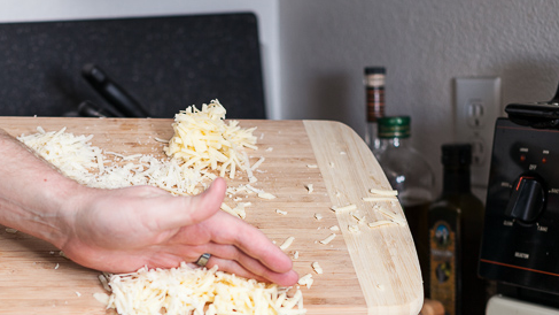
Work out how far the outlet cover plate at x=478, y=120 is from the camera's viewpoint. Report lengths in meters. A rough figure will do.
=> About 1.5m.
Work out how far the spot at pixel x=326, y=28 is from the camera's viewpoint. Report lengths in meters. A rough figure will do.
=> About 1.8m.
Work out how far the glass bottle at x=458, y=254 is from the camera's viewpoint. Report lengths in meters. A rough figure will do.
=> About 1.5m.
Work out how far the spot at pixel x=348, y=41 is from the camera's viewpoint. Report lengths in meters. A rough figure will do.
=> About 1.7m.
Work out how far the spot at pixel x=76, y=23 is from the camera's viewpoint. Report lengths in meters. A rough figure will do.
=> About 1.7m.
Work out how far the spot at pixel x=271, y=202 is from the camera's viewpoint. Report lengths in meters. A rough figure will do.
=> About 1.3m.
